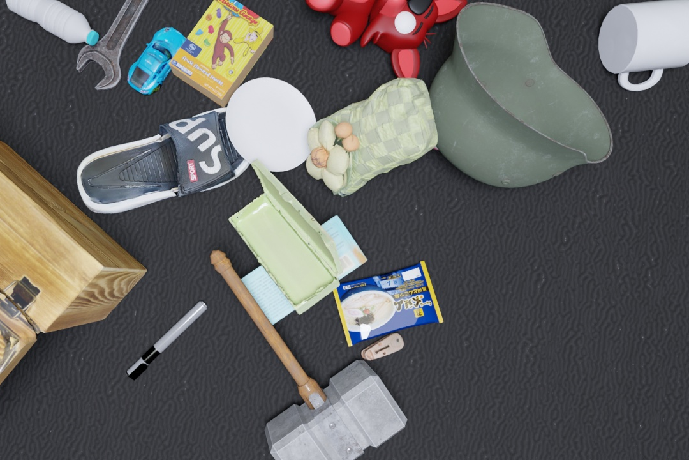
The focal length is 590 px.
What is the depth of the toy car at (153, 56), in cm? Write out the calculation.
Edge pixels: (176, 29), (135, 90)
True size across the view ≈ 10.3 cm
Apparent size = √((176 − 135)² + (90 − 29)²) = 73 px
Distance = focal length × true size / apparent size = 590 × 10.3 / 73 = 83.2 cm
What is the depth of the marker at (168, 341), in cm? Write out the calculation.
Edge pixels: (129, 377), (204, 302)
True size across the view ≈ 14.5 cm
Apparent size = √((204 − 129)² + (377 − 302)²) = 106 px
Distance = focal length × true size / apparent size = 590 × 14.5 / 106 = 80.7 cm
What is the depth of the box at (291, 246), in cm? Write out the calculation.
Edge pixels: (250, 164), (338, 280)
True size across the view ≈ 18.5 cm
Apparent size = √((338 − 250)² + (280 − 164)²) = 146 px
Distance = focal length × true size / apparent size = 590 × 18.5 / 146 = 74.8 cm
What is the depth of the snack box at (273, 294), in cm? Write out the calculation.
Edge pixels: (256, 301), (353, 237)
True size across the view ≈ 15.7 cm
Apparent size = √((353 − 256)² + (301 − 237)²) = 116 px
Distance = focal length × true size / apparent size = 590 × 15.7 / 116 = 79.9 cm
